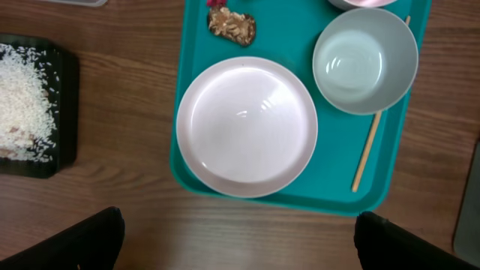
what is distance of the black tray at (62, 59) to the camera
Depth: 12 in.
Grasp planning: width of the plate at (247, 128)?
I'd say 7 in.
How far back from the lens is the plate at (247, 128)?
13 in from the camera.
